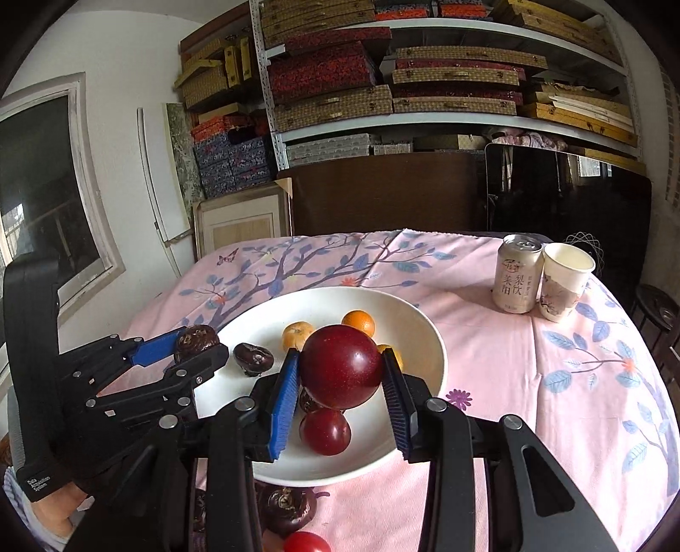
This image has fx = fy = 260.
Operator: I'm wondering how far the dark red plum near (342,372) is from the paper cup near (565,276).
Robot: Straight line: 27.9 cm.
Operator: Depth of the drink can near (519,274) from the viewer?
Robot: 26.0 cm.
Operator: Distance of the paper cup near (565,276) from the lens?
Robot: It's roughly 21.5 cm from the lens.
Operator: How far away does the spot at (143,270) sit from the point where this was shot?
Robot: The depth is 109.7 cm.
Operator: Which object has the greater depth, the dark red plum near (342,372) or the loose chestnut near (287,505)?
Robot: The loose chestnut.
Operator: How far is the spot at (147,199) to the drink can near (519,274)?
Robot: Somewhere around 155.5 cm.
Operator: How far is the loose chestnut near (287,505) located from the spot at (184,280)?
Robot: Best guess: 53.2 cm.
